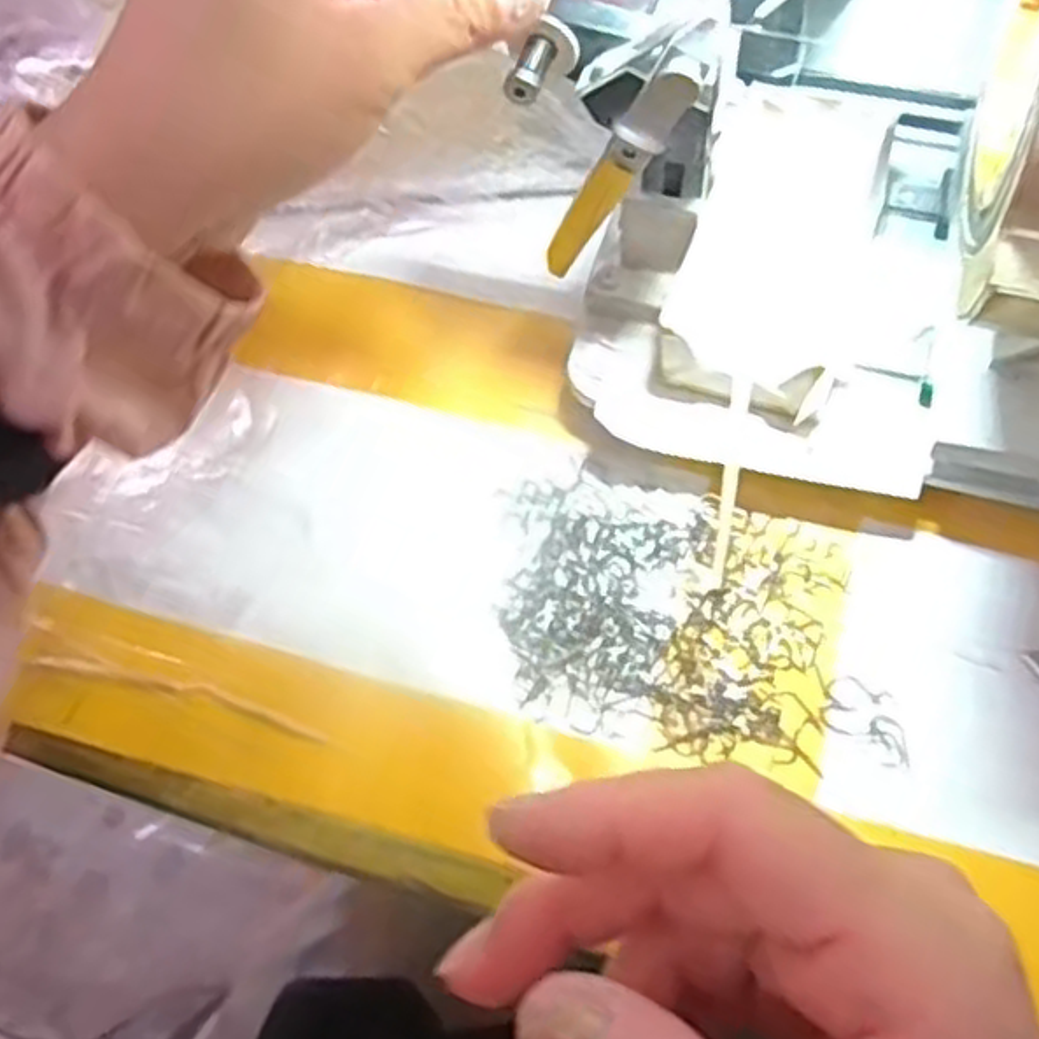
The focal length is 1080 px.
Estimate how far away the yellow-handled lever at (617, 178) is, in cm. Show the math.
Edge pixels: (696, 63), (547, 271)
True size ≈ 7.3 cm
Apparent size = √((696 − 547)² + (271 − 63)²) = 256 px
Distance from the camera = focal length × true size / apparent size = 1080 × 7.3 / 256 = 30.8 cm
